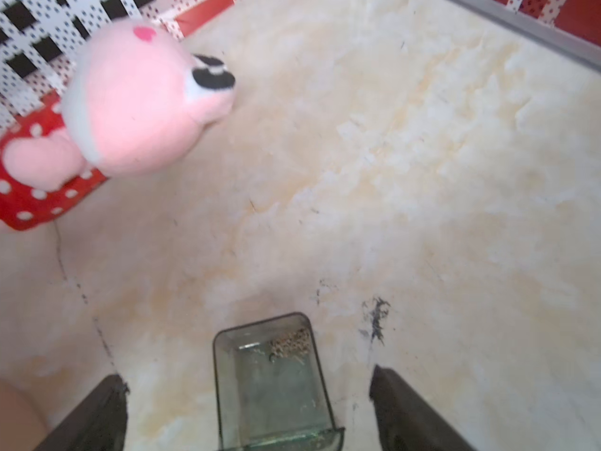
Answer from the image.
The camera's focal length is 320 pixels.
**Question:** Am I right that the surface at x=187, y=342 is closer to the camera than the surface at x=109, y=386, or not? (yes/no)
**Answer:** no

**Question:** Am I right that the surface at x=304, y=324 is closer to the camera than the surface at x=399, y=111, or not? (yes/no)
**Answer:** yes

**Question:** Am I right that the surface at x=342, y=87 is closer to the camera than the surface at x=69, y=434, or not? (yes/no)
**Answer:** no

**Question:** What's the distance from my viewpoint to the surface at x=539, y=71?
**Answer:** approx. 0.242 m

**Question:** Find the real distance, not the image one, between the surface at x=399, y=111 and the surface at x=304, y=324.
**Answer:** approx. 0.160 m

